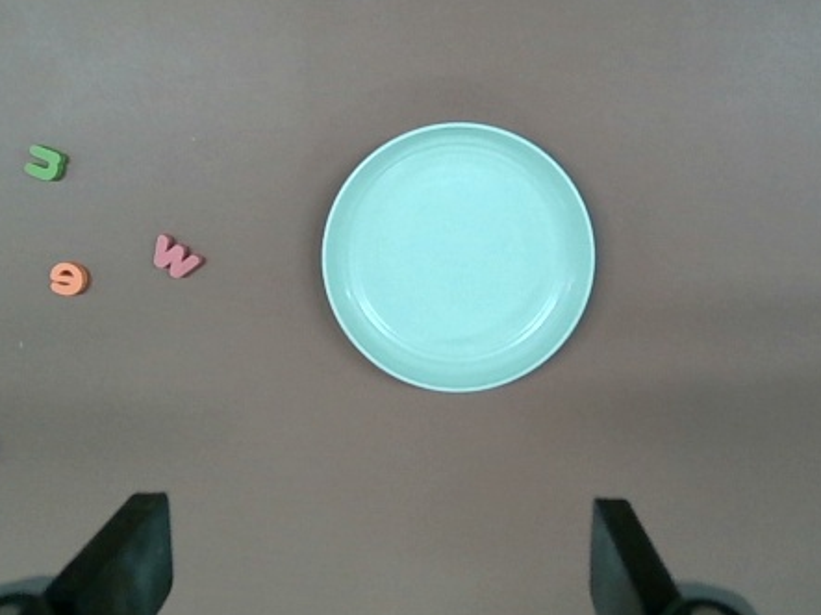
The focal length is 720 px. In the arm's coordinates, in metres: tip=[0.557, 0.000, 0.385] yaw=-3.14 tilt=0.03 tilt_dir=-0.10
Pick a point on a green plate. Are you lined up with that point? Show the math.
Green plate: pixel (456, 256)
Where the gripper would land: (429, 274)
Offset right in the image ≈ 0.021 m
Offset up in the image ≈ 0.014 m
Image right, in the arm's axes = (cos(yaw), sin(yaw)) = (cos(-3.14), sin(-3.14)) = (-1.000, -0.002)
Image up, in the arm's axes = (-sin(yaw), cos(yaw)) = (0.002, -1.000)
Move = offset right × image right + offset up × image up = 0.021 × (-1.000, -0.002) + 0.014 × (0.002, -1.000) = (-0.021, -0.014) m
Goal = tip + move = (0.557, 0.000) + (-0.021, -0.014) = (0.536, -0.014) m
Distance to move = √((-0.021)² + (-0.014)²) = 0.025 m
Lined up (within 0.02 m)? 0.025 ≥ 0.02, so no
